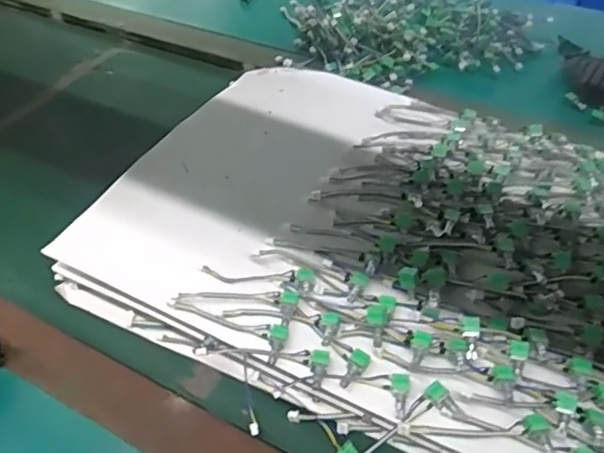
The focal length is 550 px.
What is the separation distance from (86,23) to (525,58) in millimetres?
651

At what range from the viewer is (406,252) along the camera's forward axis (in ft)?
1.44

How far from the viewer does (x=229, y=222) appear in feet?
1.52

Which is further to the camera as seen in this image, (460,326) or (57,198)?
(57,198)

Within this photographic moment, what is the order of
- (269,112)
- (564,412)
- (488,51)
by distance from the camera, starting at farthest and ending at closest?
(488,51) → (269,112) → (564,412)

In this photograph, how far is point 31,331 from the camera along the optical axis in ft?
1.48

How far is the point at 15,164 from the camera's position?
628 millimetres

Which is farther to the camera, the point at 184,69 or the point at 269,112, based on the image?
the point at 184,69

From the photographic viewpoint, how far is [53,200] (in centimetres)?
59.1

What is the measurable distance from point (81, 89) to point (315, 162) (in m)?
0.38

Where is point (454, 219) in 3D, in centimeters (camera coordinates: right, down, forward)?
(12.9, -0.6, 45.7)

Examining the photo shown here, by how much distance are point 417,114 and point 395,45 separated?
16.9cm

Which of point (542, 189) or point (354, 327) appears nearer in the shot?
point (354, 327)

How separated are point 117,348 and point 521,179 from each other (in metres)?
0.39

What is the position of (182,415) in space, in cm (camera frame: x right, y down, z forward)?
(-8.6, 13.6, 39.3)

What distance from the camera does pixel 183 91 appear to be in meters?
0.71

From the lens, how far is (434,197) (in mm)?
481

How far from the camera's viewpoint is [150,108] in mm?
689

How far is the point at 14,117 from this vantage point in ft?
2.25

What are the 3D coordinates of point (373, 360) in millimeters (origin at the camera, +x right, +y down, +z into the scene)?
(50, 94, 385)

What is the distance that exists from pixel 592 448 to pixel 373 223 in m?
0.22

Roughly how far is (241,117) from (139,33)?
33.9 cm

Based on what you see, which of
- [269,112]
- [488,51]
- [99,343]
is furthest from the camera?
[488,51]
